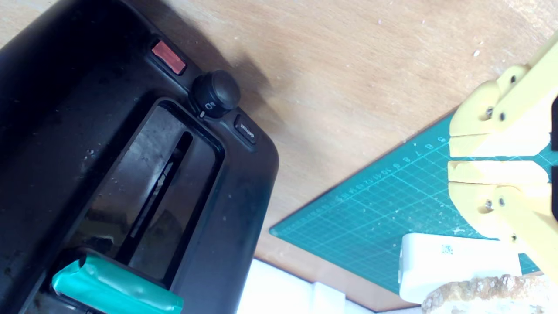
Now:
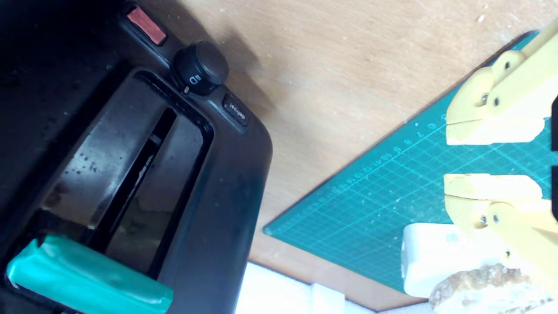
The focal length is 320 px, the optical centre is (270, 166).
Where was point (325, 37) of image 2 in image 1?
[330, 65]
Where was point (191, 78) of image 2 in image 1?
[206, 104]
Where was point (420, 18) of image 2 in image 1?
[418, 53]
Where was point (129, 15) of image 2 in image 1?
[153, 49]
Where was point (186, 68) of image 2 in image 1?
[202, 95]
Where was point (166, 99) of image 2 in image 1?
[185, 123]
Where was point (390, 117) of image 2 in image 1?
[390, 137]
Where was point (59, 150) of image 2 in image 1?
[93, 176]
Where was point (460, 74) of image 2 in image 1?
[456, 101]
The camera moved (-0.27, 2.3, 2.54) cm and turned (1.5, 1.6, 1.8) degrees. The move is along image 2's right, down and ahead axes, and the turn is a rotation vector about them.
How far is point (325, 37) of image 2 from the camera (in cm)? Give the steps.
Same point in image 1: (330, 65)
Lens distortion: small
With the camera's turn undone = (330, 65) rotated by (-1.5, -1.6, -1.8) degrees = (317, 73)
Parallax in y = 73 - 37 = 36 px
Pixels from centre = 73 - 166 = -93 px
Depth = (focal length * move down - pixels from centre * move ahead) / parallax = (320 * 2.3 - (-93) * 2.54) / 36 = (736 - (-236.22)) / 36 = 972.22 / 36 = 27.0 cm
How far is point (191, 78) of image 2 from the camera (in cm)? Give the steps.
Same point in image 1: (206, 104)
Lens distortion: small
With the camera's turn undone = (206, 104) rotated by (-1.5, -1.6, -1.8) degrees = (195, 114)
Parallax in y = 114 - 78 = 36 px
Pixels from centre = 114 - 166 = -52 px
Depth = (focal length * move down - pixels from centre * move ahead) / parallax = (320 * 2.3 - (-52) * 2.54) / 36 = (736 - (-132.08)) / 36 = 868.08 / 36 = 24.1 cm
